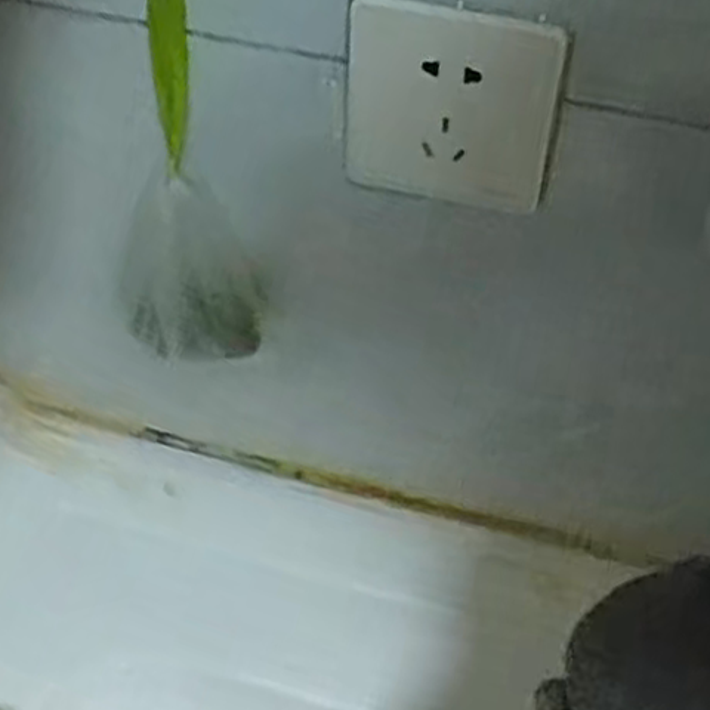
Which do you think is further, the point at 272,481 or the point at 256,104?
the point at 272,481

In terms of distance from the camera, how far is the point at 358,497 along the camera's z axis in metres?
0.664

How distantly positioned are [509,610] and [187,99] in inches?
13.84

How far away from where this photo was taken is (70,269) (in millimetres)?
604

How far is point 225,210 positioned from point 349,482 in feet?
0.724

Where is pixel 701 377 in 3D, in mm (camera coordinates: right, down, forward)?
(173, 11, 522)

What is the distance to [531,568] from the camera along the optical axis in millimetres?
641

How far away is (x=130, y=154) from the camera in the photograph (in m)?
0.510

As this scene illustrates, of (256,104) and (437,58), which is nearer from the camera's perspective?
(437,58)

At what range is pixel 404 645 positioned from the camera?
0.622m

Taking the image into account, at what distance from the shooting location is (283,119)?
1.543ft

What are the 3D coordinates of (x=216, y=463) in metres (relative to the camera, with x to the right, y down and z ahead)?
(-0.088, 0.069, 0.678)

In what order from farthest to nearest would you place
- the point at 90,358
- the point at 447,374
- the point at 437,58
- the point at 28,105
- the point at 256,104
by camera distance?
the point at 90,358 → the point at 447,374 → the point at 28,105 → the point at 256,104 → the point at 437,58

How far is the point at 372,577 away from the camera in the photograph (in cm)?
64.5

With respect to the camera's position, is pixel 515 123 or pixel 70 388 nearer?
pixel 515 123

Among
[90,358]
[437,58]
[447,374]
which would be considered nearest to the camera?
[437,58]

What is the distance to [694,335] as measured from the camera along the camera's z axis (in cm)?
50.0

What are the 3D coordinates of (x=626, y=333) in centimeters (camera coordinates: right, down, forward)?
(13.4, -1.1, 51.7)

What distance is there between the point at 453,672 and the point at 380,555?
0.081 meters

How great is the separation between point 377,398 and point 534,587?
149mm

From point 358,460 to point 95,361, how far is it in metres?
0.173

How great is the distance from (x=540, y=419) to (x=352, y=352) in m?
0.113

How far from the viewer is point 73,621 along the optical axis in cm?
62.0
